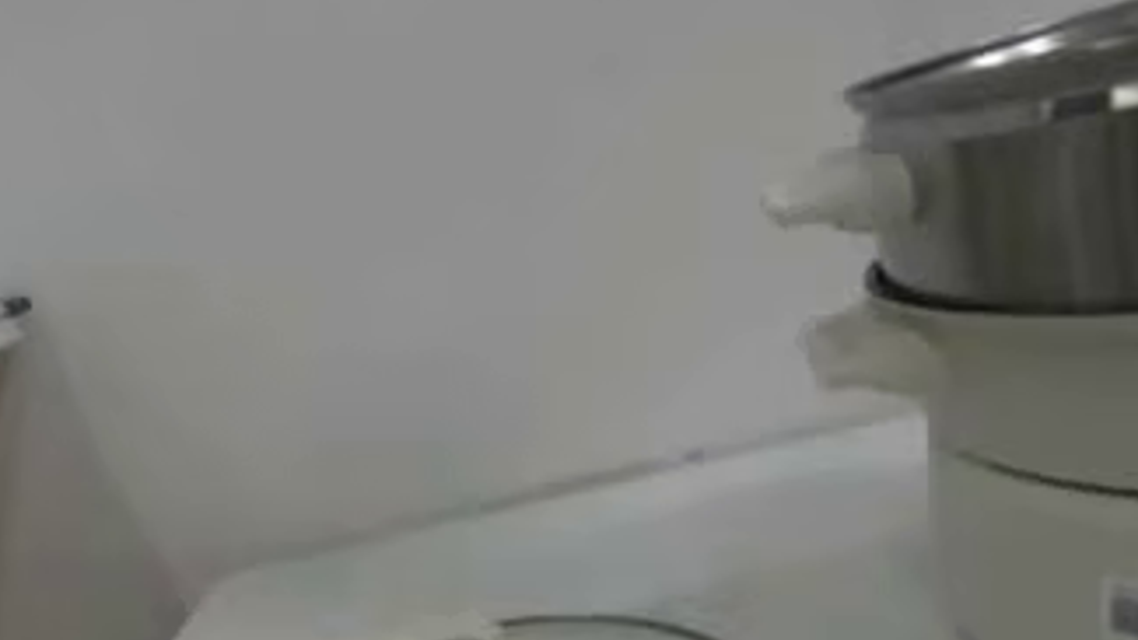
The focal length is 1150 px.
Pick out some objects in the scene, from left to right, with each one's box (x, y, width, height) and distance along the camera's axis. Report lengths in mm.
1. white plastic handle: [763, 147, 154, 87]; 388 mm
2. white plastic handle: [802, 301, 140, 98]; 419 mm

